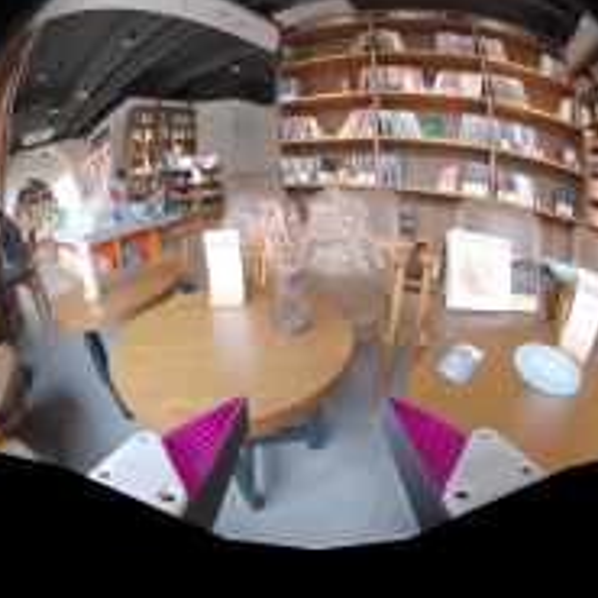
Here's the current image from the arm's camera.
Do you think the spot at x=260, y=389 or the spot at x=415, y=163 is closer to the camera? Reply in plain English. Answer: When the spot at x=260, y=389 and the spot at x=415, y=163 are compared by distance to the camera, the closer is the spot at x=260, y=389.
Do you think the round pale-blue disc at pixel x=547, y=366 or the chair at pixel x=395, y=311 is closer to the camera? Reply in plain English. Answer: When the round pale-blue disc at pixel x=547, y=366 and the chair at pixel x=395, y=311 are compared by distance to the camera, the closer is the round pale-blue disc.
Do you think the round wooden table at pixel x=214, y=360 or the white card at pixel x=224, y=263 is closer to the camera? Reply in plain English. Answer: When the round wooden table at pixel x=214, y=360 and the white card at pixel x=224, y=263 are compared by distance to the camera, the closer is the round wooden table.
Do you think the spot at x=496, y=111 or the spot at x=127, y=480 is closer to the camera? Reply in plain English. Answer: When the spot at x=496, y=111 and the spot at x=127, y=480 are compared by distance to the camera, the closer is the spot at x=127, y=480.
